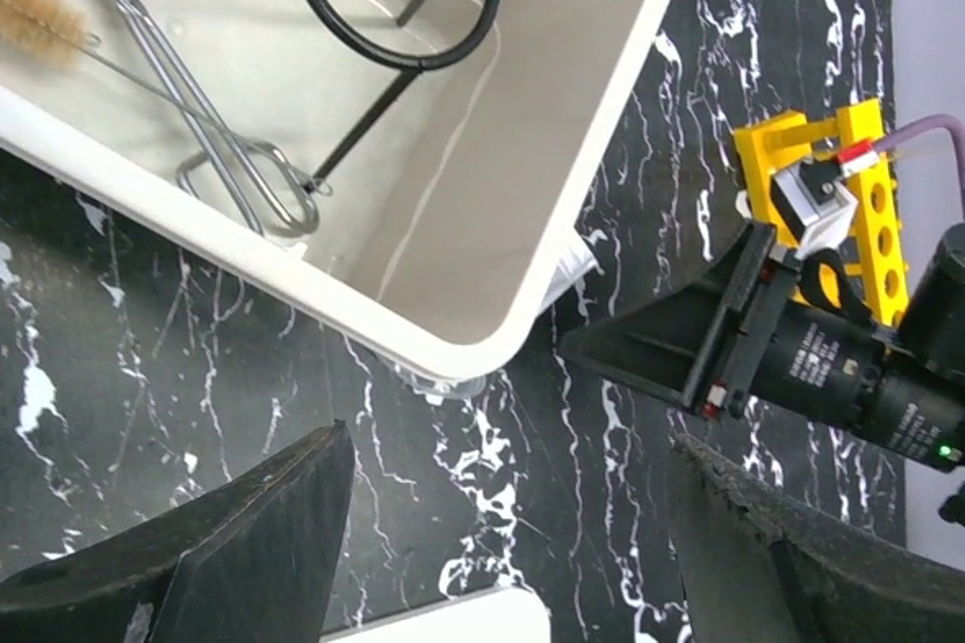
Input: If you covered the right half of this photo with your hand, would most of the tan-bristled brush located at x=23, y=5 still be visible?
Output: yes
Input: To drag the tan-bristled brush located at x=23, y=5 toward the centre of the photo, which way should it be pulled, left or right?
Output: right
